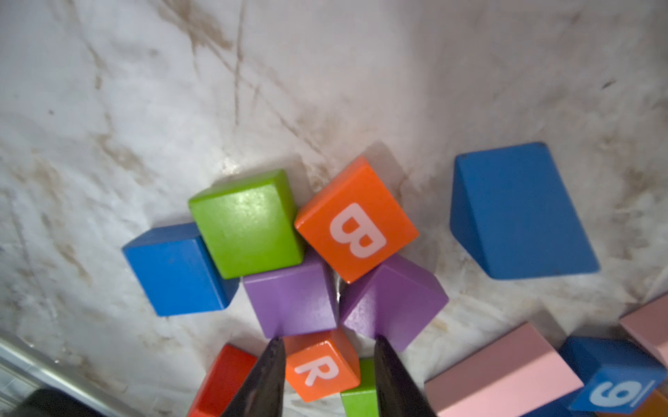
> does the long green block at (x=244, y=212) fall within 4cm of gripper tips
no
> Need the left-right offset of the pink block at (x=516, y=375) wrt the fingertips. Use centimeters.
Around 7.8cm to the right.
